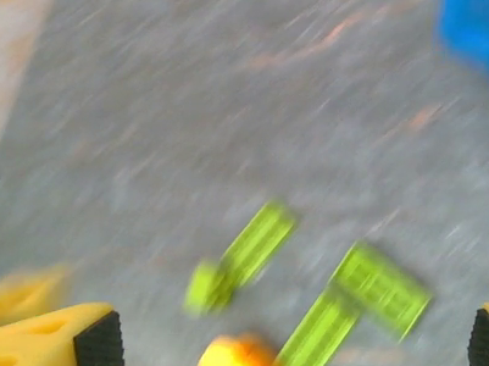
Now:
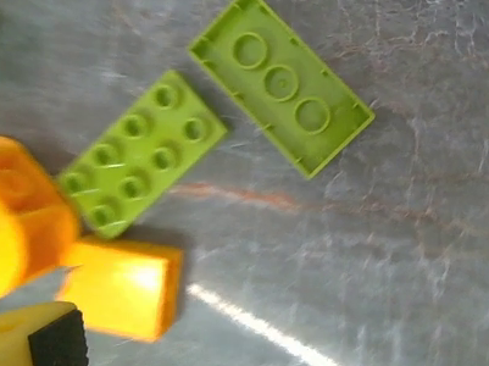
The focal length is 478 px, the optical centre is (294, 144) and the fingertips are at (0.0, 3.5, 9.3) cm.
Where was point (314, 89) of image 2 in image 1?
[397, 288]
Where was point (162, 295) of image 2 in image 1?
out of view
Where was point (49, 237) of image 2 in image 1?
out of view
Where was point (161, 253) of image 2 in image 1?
out of view
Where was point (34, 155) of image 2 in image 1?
[265, 342]
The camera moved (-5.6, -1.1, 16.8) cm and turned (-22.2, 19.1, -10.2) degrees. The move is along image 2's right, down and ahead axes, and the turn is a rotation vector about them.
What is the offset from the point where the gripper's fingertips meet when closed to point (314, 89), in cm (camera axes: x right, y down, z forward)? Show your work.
In image 1: (397, 288)
Lens distortion: small
With the camera's turn undone = (397, 288) rotated by (22.2, -19.1, 10.2) degrees = (224, 98)
Parallax in x = 224 − 314 = -90 px
Pixels from centre = 224 − 294 = -70 px
Depth = (focal length × move right − pixels from centre × move ahead) / parallax = (478 × (-5.6) − (-70) × 16.8) / (-90) = (-2676.8 − (-1176)) / (-90) = -1500.8 / (-90) = 16.7 cm
Right of the camera = (x − centre x) × depth / focal length = (314 − 294) × 16.7 / 478 = 0.7 cm
Down from the camera = (y − centre y) × depth / focal length = (89 − 144) × 16.7 / 478 = -1.9 cm
From the fingertips = (right, down, depth) − fingertips = (0.7, -1.9, 16.7) − (0.0, 3.5, 9.3) = (0.7, -5.4, 7.4) cm
Would closing now pinch that exact spot? no
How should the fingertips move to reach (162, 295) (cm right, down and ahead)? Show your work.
In image 1: out of view, so can't triangulate
Depth ≈ 17.3 cm
Right of the camera = (x − centre x) × depth / focal length = (162 − 294) × 17.3 / 478 = -4.8 cm
Down from the camera = (y − centre y) × depth / focal length = (295 − 144) × 17.3 / 478 = 5.5 cm
From the fingertips = (right, down, depth) − fingertips = (-4.8, 5.5, 17.3) − (0.0, 3.5, 9.3) = (-4.8, 2.0, 8.0) cm
Would closing now pinch that exact spot? no
